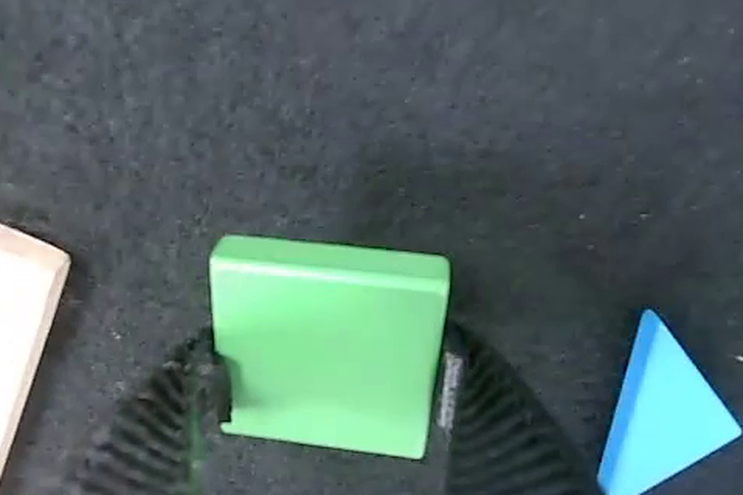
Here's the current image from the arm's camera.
I'm trying to tell which is farther from the camera, the green square at (328, 332) or the light blue triangle at (669, 419).
the light blue triangle
How wide does the hand have to open to take the green square at (328, 332) (inches)?
~1.5 in
